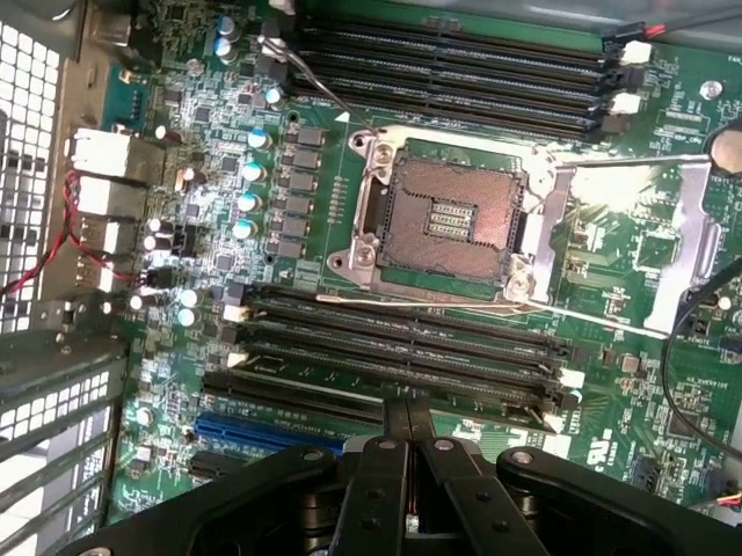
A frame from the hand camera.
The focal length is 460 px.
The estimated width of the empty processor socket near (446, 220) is 6 cm.
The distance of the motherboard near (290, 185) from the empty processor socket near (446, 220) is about 7 cm.
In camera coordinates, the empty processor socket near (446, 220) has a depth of 21 cm.
